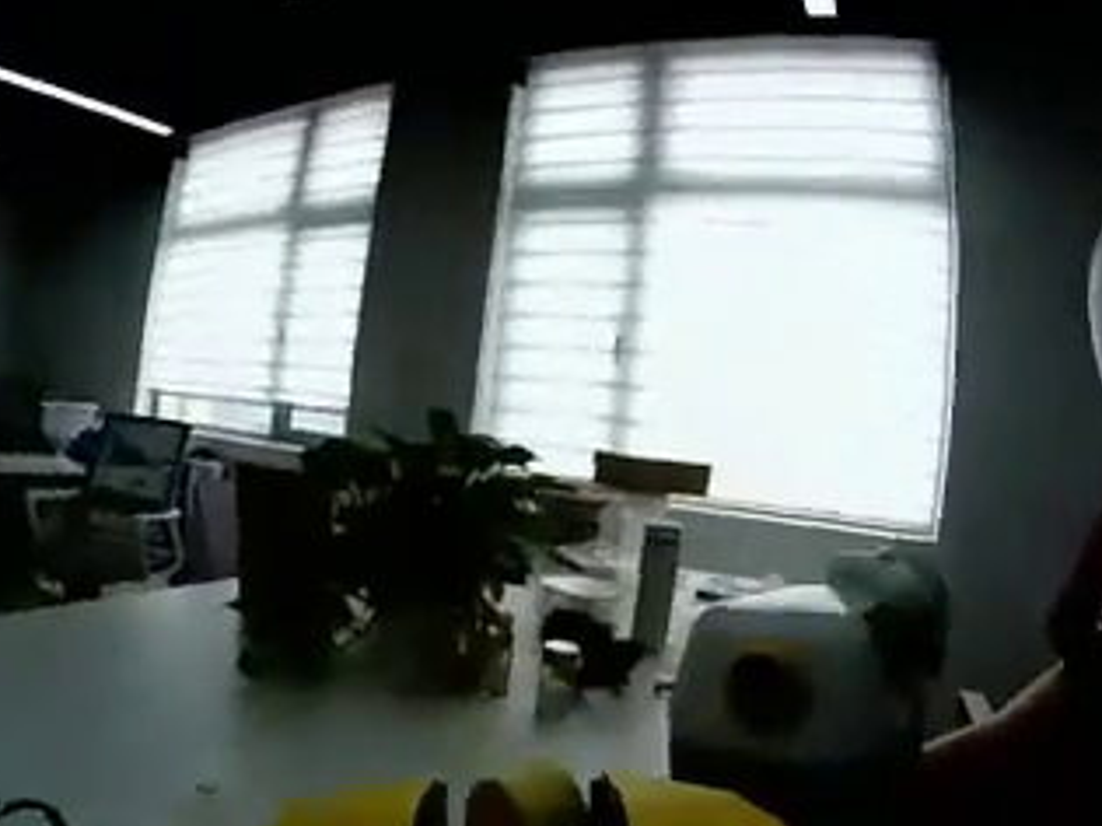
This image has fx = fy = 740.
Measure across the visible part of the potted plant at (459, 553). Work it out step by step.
Real size ≈ 32.7 cm
Edge pixels: (333, 584), (554, 530)
Apparent size = √((554 − 333)² + (584 − 530)²) = 228 px
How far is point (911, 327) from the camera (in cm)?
216.3
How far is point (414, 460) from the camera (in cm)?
102.3
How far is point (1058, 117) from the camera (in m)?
1.83
